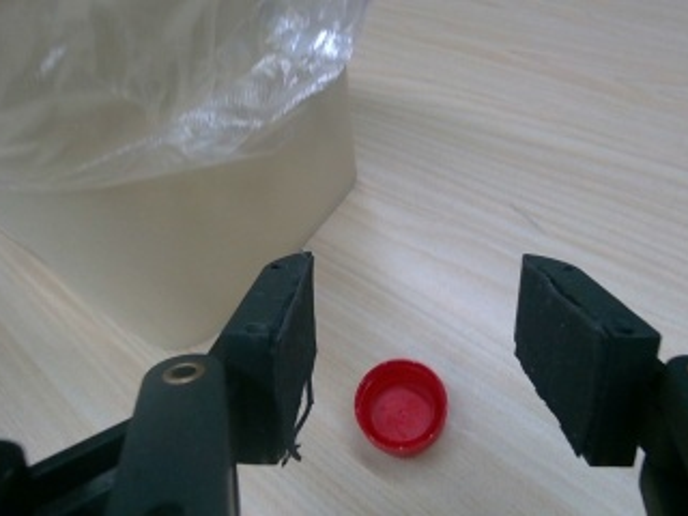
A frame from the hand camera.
[request] At what distance from the camera does the spot at 145,95 appear?
[reply] Somewhere near 126 millimetres.
[request] For this image, determine the depth of the plastic liner near 134,74.
[reply] Its depth is about 122 millimetres.
[request] At what distance from the camera does the red bottle cap near 400,409 appear?
[reply] I'd estimate 170 millimetres.
[request] Does the spot at 439,332 sit beyond the 100 millimetres mark from the camera? Yes or no?
[reply] Yes
[request] What's the distance from my viewpoint to the spot at 140,67?
[reply] 122 millimetres.
[request] Range to the spot at 452,461?
[reply] Somewhere near 160 millimetres.
[request] how far away is the spot at 379,314 from the camera in this shot
[reply] 200 millimetres.
[request] Give the 3D distance separating the plastic liner near 134,74 and the red bottle cap near 400,409.
[reply] Just about 135 millimetres.
